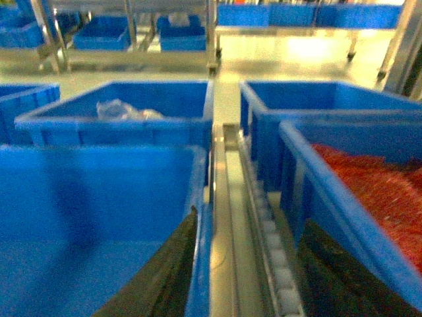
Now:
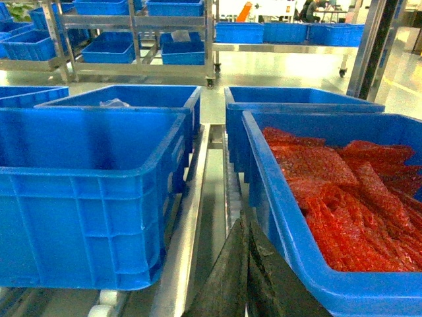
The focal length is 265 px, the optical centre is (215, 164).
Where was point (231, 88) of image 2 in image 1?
[250, 85]
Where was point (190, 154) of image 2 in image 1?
[209, 168]
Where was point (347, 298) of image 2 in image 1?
out of view
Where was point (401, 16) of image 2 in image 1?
out of view
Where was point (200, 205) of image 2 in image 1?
[232, 245]
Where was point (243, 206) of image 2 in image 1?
[284, 242]
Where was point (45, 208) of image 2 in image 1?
out of view
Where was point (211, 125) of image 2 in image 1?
[224, 125]
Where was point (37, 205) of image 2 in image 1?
out of view
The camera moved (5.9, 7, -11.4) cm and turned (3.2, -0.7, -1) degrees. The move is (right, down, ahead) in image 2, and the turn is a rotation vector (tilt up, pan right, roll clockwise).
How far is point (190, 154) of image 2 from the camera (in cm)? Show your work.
Same point in image 1: (209, 168)
Lens distortion: small
Corrected for the turn = (209, 168) rotated by (-3.2, 0.7, 1) degrees = (212, 183)
Parallax in y = 183 - 154 = 29 px
Pixels from centre = 183 - 164 = 19 px
Depth = (focal length * move down - pixels from centre * move ahead) / parallax = (265 * 7 - 19 * (-11.4)) / 29 = (1855 - (-216.6)) / 29 = 2071.6 / 29 = 71.4 cm
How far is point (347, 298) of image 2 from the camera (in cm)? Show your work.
Same point in image 1: out of view, so can't triangulate
Estimated depth: about 13.2 cm
